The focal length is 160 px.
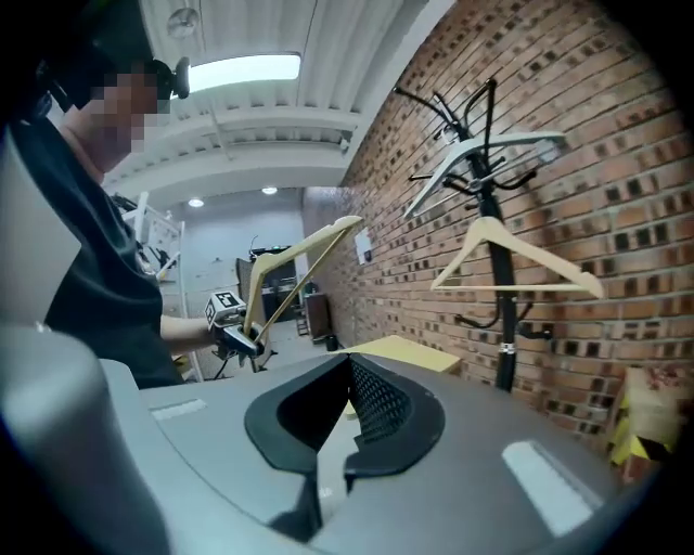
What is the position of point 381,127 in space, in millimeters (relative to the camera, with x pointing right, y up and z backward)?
(235, 1116, -958)

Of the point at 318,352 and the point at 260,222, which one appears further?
the point at 260,222

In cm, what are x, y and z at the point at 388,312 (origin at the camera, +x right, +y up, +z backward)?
(31.4, -29.0, -127.5)

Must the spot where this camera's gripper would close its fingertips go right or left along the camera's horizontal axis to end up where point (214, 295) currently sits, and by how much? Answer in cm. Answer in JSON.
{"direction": "left", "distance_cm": 32.0}

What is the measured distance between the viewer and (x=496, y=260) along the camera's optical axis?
0.292 m

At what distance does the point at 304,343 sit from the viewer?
3.296 metres

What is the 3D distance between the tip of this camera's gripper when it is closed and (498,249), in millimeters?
391

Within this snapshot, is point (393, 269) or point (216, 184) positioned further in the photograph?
point (216, 184)

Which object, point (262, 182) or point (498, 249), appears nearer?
point (498, 249)

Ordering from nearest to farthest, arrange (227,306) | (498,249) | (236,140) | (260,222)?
(498,249) < (227,306) < (236,140) < (260,222)

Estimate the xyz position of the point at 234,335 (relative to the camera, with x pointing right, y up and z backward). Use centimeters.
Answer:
(-24.9, -12.8, -30.1)

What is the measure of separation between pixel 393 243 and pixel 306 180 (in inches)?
54.81

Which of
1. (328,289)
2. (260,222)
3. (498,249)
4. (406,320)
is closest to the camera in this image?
(498,249)

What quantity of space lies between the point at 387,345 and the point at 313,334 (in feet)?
7.821

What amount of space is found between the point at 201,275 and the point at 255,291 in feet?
8.203

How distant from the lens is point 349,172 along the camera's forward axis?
159.0 centimetres

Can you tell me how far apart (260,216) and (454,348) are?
522.2 cm

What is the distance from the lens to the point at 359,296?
5.864 ft

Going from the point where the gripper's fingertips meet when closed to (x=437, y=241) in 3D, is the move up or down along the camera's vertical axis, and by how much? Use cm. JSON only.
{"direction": "up", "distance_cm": 23.2}

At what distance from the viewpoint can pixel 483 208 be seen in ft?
0.971

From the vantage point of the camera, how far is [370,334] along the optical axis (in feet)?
5.390

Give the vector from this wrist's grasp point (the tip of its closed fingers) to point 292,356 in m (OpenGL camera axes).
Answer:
(-1.008, -1.355, -2.535)

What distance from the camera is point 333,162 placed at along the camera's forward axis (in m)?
1.629

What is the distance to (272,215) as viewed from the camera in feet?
14.589

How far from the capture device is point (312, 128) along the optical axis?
54.57 inches

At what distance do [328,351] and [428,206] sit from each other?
2.724 meters

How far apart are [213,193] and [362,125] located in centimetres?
181.3
